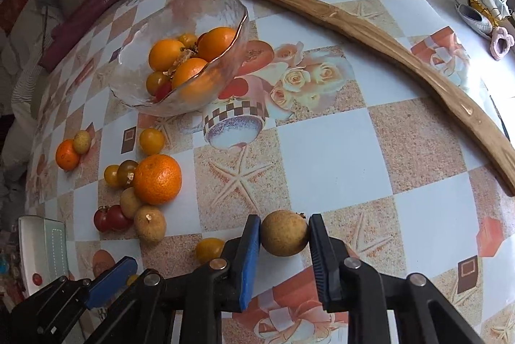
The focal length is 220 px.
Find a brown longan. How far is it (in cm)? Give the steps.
Location: (284, 232)
Edges: (284, 209), (284, 257)
Size in pixels = 257 - 209 = 48 px
Actual size ≈ 2.5 cm
Depth = focal length × actual size / size in pixels = 220 × 2.5 / 48 = 11.5 cm
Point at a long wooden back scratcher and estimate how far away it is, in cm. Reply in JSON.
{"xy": [361, 31], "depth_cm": 15.2}
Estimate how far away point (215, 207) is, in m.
0.148
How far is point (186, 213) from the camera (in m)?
0.150
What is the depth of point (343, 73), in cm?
15.6
